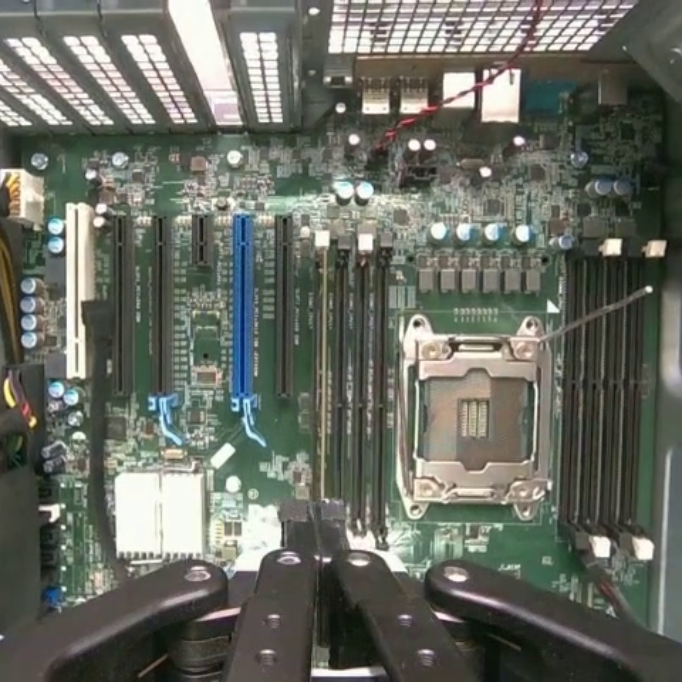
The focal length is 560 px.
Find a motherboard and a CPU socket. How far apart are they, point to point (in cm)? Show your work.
Motherboard: pixel (341, 304), depth ≈ 28.0 cm
CPU socket: pixel (473, 401), depth ≈ 28.0 cm
Offset across the image ≈ 8.2 cm
Depth offset = 28.0 − 28.0 = 0.0 cm
Straight-line distance = √(offset across the image² + depth offset²) = √(8.2² + 0.0²) = 8.2 cm
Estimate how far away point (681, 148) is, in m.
0.26
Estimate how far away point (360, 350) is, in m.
0.28
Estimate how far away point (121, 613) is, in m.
0.09
